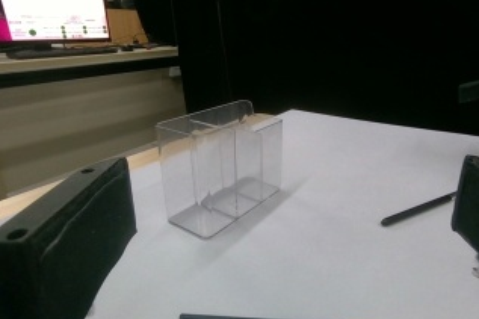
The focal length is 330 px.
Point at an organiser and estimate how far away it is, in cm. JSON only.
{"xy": [219, 165], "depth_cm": 29.0}
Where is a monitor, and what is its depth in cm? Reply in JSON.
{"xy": [38, 3], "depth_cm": 150.1}
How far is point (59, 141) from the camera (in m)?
1.44
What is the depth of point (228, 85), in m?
1.59
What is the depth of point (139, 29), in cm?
224.1
